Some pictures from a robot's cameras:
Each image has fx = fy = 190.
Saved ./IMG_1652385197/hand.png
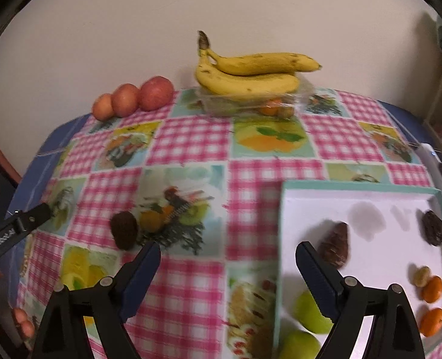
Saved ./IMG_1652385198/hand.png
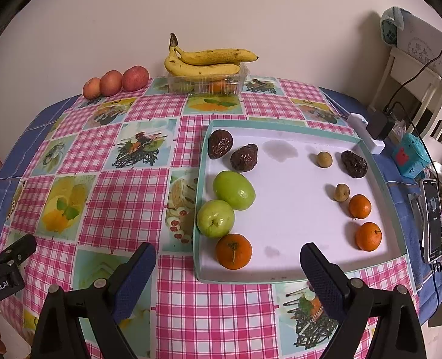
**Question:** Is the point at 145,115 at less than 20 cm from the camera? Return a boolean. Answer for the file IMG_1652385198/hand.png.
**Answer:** False

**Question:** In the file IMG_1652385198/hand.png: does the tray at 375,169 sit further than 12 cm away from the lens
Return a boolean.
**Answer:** True

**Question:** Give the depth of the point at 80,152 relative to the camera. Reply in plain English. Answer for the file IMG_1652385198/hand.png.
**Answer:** The camera is 27.7 cm from the point at 80,152.

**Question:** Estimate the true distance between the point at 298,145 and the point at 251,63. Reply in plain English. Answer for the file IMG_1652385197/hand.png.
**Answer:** 14.8 cm or so.

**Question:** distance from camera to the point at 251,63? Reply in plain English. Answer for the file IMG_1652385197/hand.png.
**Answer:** The depth is 24.5 cm.

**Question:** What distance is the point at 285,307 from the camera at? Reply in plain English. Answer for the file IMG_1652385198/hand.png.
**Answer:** That's 14.4 cm.

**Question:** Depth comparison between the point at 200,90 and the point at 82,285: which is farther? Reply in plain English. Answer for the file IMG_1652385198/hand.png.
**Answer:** The more distant is the point at 200,90.

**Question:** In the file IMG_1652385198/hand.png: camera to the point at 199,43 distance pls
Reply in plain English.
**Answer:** It's roughly 40.0 cm from the lens.

